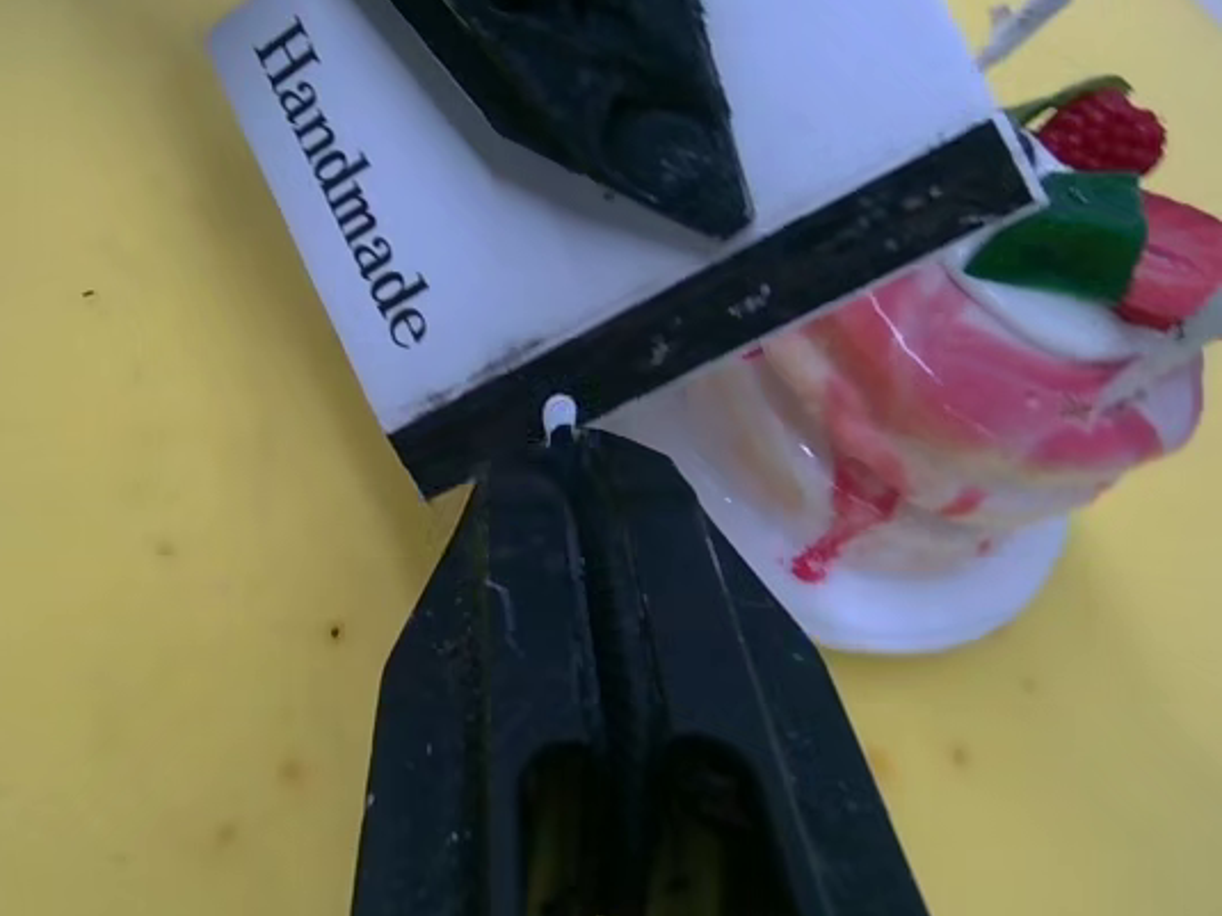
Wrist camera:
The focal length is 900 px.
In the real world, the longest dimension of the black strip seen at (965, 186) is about 80 millimetres.
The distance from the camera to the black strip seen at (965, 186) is 96 millimetres.
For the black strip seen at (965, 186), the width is 10 millimetres.
